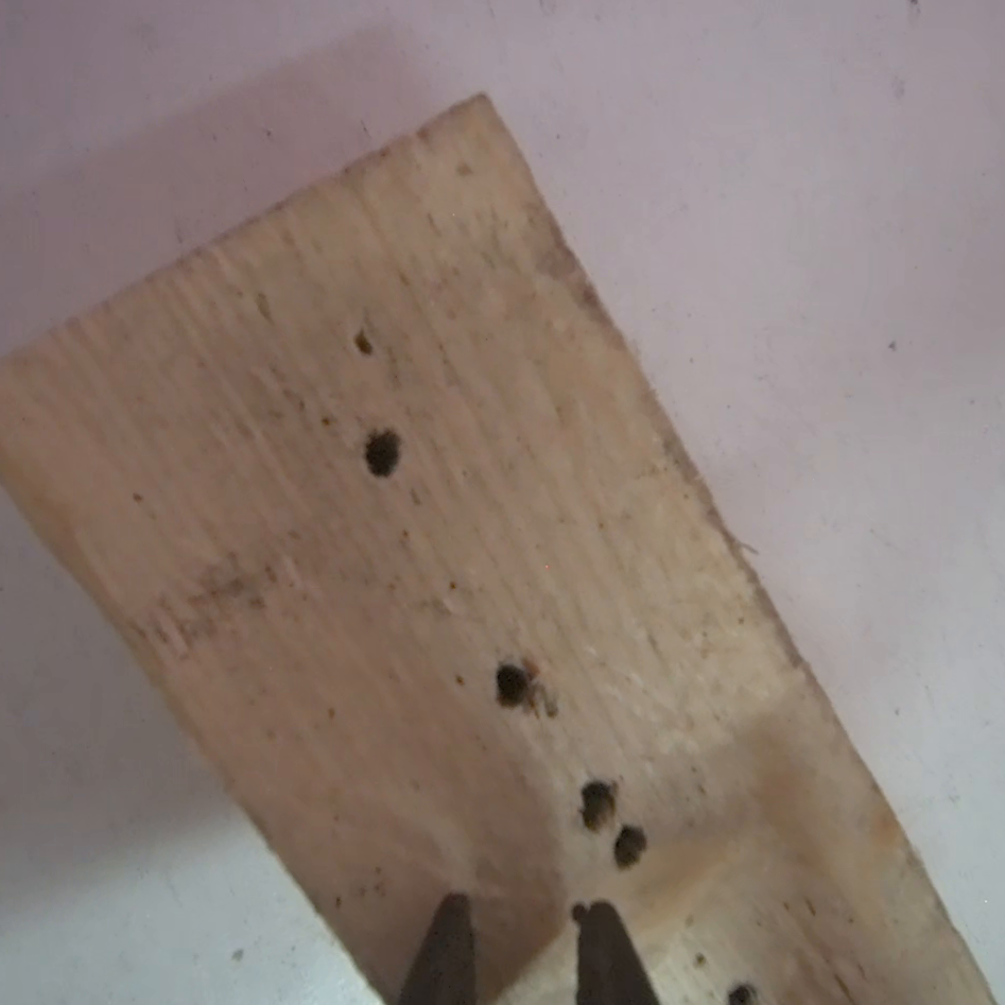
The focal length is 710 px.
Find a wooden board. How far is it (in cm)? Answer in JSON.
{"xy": [319, 599], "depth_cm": 9.5}
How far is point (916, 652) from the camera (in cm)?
17.1
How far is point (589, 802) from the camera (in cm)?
10.6
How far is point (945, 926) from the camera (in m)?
0.124
